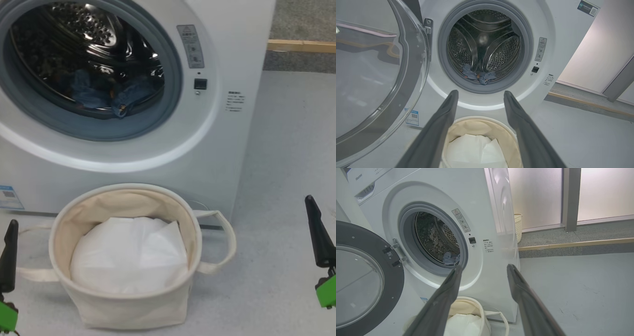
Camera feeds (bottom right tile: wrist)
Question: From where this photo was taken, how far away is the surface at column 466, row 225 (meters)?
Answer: Approx. 0.395 m.

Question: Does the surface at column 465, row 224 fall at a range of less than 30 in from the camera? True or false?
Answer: True.

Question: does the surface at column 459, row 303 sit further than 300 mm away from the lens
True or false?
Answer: True.

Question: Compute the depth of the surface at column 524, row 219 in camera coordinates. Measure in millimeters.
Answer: Approx. 1272 mm.

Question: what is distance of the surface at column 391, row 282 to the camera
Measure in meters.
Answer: Approx. 0.540 m.

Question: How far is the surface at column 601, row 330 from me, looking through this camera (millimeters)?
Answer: Approx. 470 mm.

